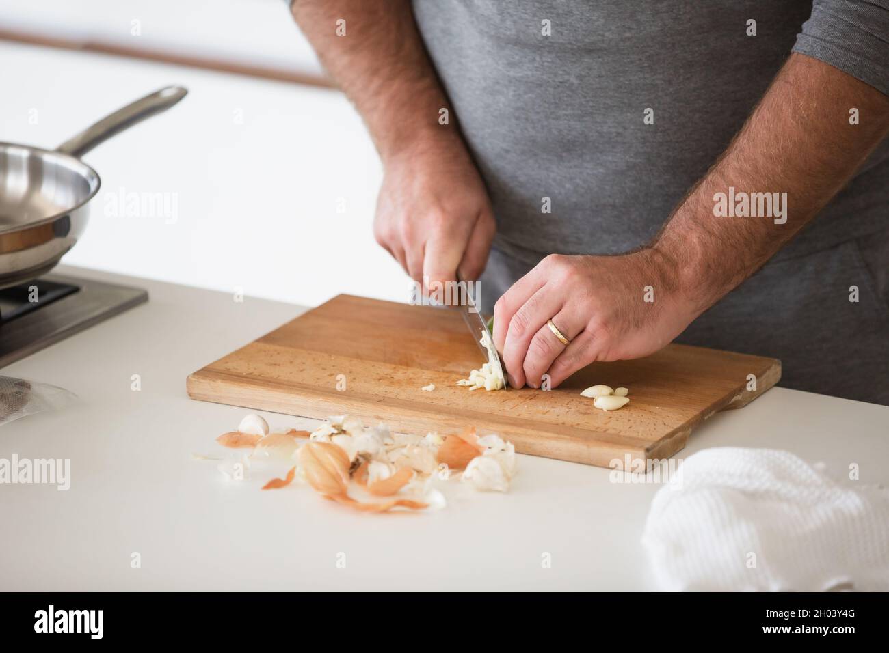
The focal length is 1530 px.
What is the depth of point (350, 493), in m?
1.123
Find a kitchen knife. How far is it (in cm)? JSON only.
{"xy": [479, 327], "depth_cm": 135.2}
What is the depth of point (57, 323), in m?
1.388
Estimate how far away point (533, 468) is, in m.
1.166
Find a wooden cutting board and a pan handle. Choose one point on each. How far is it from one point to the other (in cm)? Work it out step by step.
Wooden cutting board: at (444, 357), depth ≈ 133.1 cm
Pan handle: at (122, 120), depth ≈ 144.9 cm
Gap in the image plane ≈ 37.8 cm
Depth gap = 144.9 - 133.1 = 11.8 cm
Total distance = √(gap in the image plane² + depth gap²) = √(37.8² + 11.8²) = 39.6 cm
